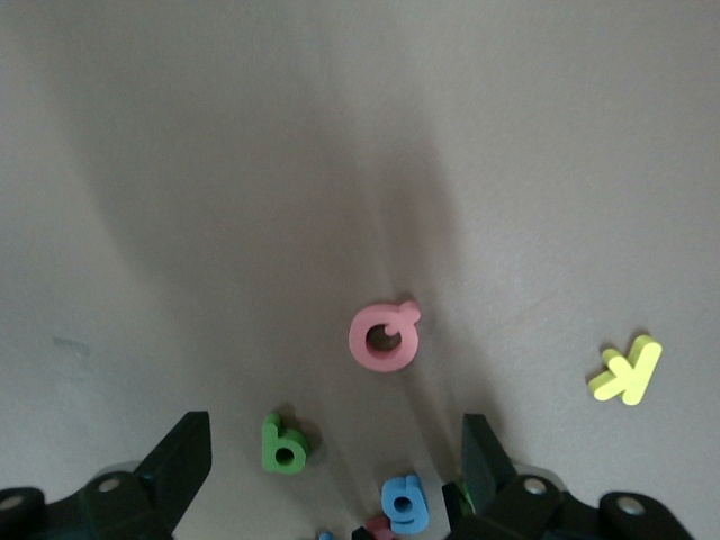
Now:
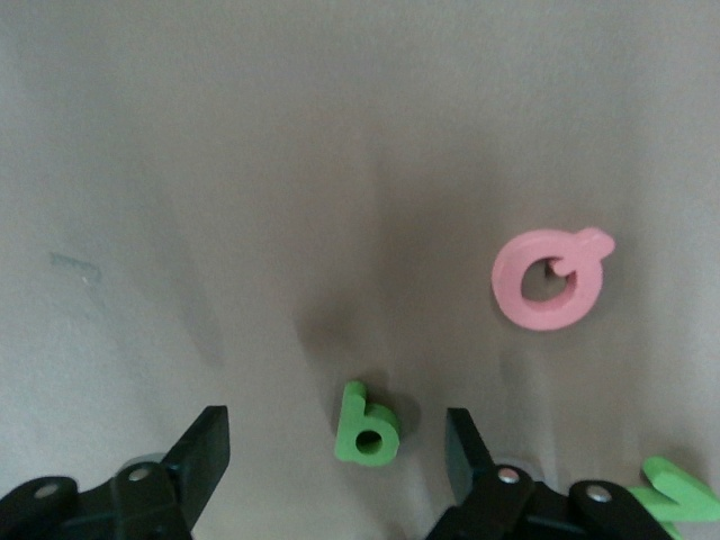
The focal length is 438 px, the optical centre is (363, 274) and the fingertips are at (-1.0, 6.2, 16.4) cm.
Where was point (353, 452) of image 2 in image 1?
[274, 464]
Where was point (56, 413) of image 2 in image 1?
[63, 451]
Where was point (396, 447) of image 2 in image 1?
[304, 459]
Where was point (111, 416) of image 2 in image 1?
[104, 451]
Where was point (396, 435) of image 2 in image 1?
[303, 451]
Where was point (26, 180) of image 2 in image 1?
[35, 290]
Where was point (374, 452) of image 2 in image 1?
[289, 464]
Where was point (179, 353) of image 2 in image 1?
[149, 401]
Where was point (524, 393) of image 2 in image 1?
[382, 417]
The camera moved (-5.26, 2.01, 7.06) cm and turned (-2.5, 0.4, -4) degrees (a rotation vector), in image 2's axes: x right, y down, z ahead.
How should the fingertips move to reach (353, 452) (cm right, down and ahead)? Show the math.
Same point in image 1: (274, 464)
Lens distortion: small
With the camera's turn undone = (274, 464) rotated by (2.5, -0.4, 4) degrees = (260, 435)
Parallax in x = 260 − 353 = -93 px
Pixels from centre = 260 − 363 = -103 px
Depth = (focal length × move right − pixels from centre × move ahead) / parallax = (438 × (-5.26) − (-103) × 7.06) / (-93) = (-2303.88 − (-727.18)) / (-93) = -1576.7 / (-93) = 17.0 cm
Right of the camera = (x − centre x) × depth / focal length = (353 − 363) × 17.0 / 438 = -0.4 cm
Down from the camera = (y − centre y) × depth / focal length = (452 − 274) × 17.0 / 438 = 6.9 cm
Offset = (right, down, depth) − fingertips = (-0.4, 6.9, 17.0) − (-1.0, 6.2, 16.4) = (0.6, 0.7, 0.6) cm
Would the fingertips close on that exact spot? yes
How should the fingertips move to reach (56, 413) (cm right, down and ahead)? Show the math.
Same point in image 1: (63, 451)
Lens distortion: small
With the camera's turn undone = (63, 451) rotated by (2.5, -0.4, 4) degrees = (52, 409)
Parallax in x = 52 − 56 = -4 px, too small to triangulate
Estimated depth ≈ 18.6 cm
Right of the camera ≈ -13.2 cm
Down from the camera ≈ 6.0 cm
Offset = (right, down, depth) − fingertips = (-13.2, 6.0, 18.6) − (-1.0, 6.2, 16.4) = (-12.2, -0.2, 2.2) cm
Would the fingertips close on that exact spot? no
